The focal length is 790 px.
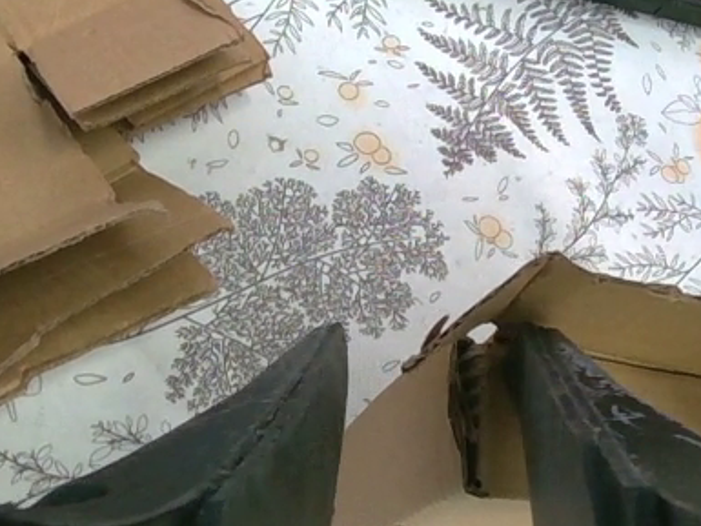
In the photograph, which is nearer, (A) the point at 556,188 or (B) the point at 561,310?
(B) the point at 561,310

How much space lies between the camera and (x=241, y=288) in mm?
280

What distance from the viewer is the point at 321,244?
0.294m

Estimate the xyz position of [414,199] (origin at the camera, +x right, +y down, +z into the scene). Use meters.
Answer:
(0.026, -0.025, 0.312)

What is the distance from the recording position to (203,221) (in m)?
0.227

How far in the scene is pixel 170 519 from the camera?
6.0cm

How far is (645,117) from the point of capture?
364 mm

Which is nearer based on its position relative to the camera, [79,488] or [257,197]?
[79,488]

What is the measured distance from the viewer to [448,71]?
33.9 centimetres

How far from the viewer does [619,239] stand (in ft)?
1.097

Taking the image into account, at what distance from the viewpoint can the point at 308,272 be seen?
0.289m

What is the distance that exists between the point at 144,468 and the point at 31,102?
7.89 inches

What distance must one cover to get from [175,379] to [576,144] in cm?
20.1

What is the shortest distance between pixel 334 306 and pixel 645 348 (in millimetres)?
150

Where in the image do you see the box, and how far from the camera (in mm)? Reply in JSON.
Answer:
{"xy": [416, 439], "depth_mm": 167}

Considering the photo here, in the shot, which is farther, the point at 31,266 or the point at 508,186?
the point at 508,186

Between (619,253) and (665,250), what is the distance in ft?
0.083

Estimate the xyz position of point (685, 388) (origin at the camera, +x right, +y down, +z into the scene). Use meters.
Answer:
(0.070, 0.026, 0.157)
